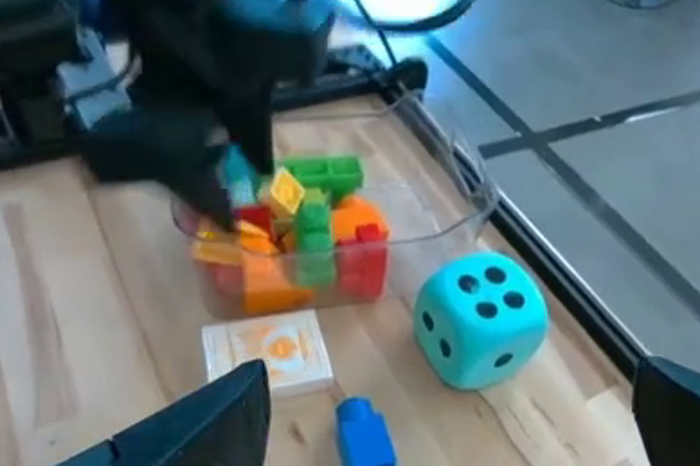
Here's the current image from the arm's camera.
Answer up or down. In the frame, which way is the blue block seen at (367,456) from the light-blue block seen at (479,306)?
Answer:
down
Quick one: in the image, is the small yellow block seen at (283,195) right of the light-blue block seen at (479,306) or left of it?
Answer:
left
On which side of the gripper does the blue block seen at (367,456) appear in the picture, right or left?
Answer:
left
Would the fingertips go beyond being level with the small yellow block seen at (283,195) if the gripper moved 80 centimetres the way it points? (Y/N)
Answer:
Y
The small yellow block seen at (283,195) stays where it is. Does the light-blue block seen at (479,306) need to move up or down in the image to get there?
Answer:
up
